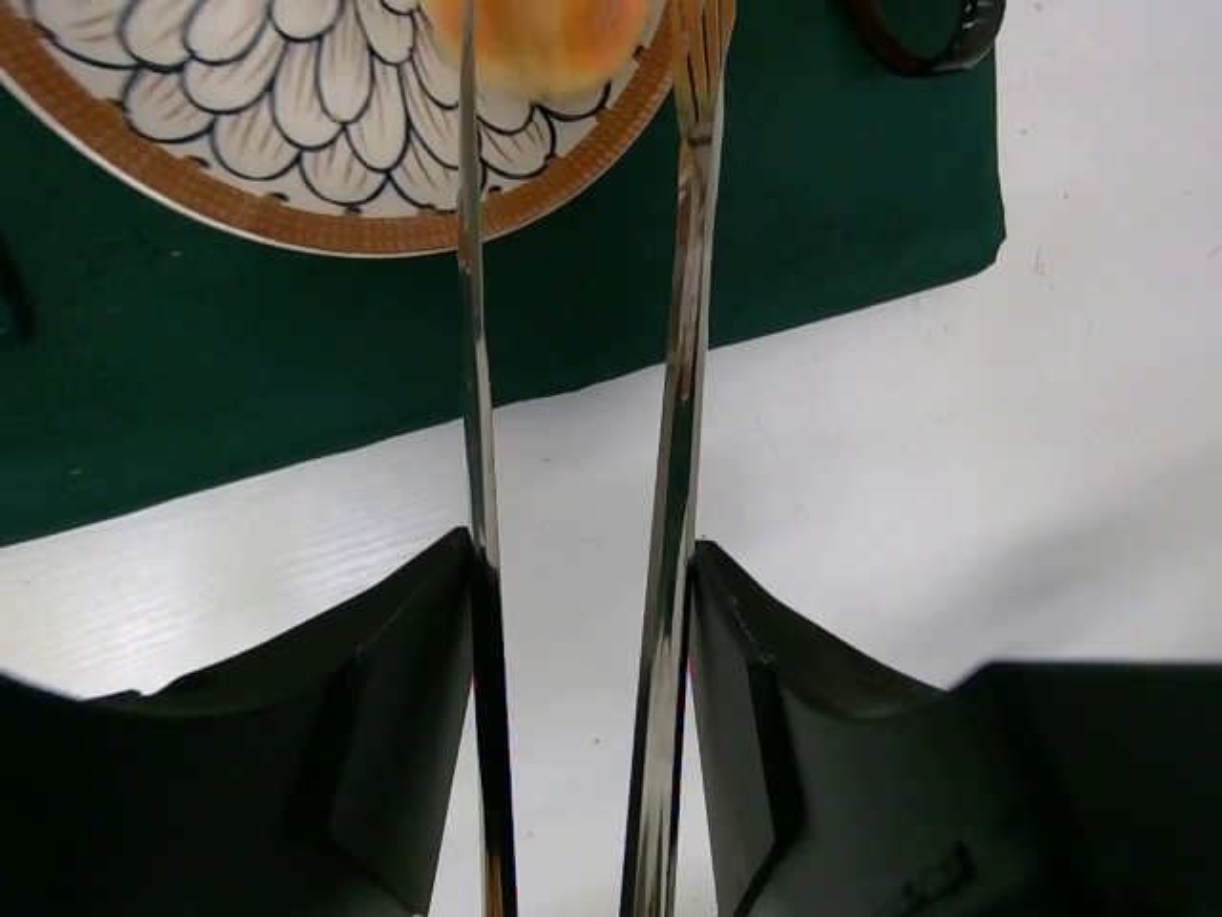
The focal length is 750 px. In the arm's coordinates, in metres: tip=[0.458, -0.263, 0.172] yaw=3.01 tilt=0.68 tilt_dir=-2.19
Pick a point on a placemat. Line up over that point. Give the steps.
Placemat: pixel (193, 358)
Spot straight below the gripper: (464, 409)
Gap right in the image ≈ -0.085 m
Gap up in the image ≈ 0.022 m
Image right, in the arm's axes = (cos(yaw), sin(yaw)) = (cos(3.01), sin(3.01)) = (-0.991, 0.131)
Image up, in the arm's axes = (-sin(yaw), cos(yaw)) = (-0.131, -0.991)
Move = gap right · image right + gap up · image up = -0.085 · (-0.991, 0.131) + 0.022 · (-0.131, -0.991) = (0.081, -0.033) m
Goal = tip + move = (0.458, -0.263) + (0.081, -0.033) = (0.539, -0.296) m
Distance to move = √(0.081² + (-0.033)²) = 0.087 m
Lined up to begin with (within 0.02 m)? 0.087 ≥ 0.02, so no
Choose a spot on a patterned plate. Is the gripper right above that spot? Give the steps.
Patterned plate: pixel (291, 123)
Spot straight below the gripper: (464, 409)
Gap right in the image ≈ -0.048 m
Gap up in the image ≈ 0.091 m
Image right, in the arm's axes = (cos(yaw), sin(yaw)) = (cos(3.01), sin(3.01)) = (-0.991, 0.131)
Image up, in the arm's axes = (-sin(yaw), cos(yaw)) = (-0.131, -0.991)
Move = gap right · image right + gap up · image up = -0.048 · (-0.991, 0.131) + 0.091 · (-0.131, -0.991) = (0.036, -0.096) m
Goal = tip + move = (0.458, -0.263) + (0.036, -0.096) = (0.494, -0.359) m
Distance to move = √(0.036² + (-0.096)²) = 0.103 m
Lined up (within 0.02 m)? 0.103 ≥ 0.02, so no
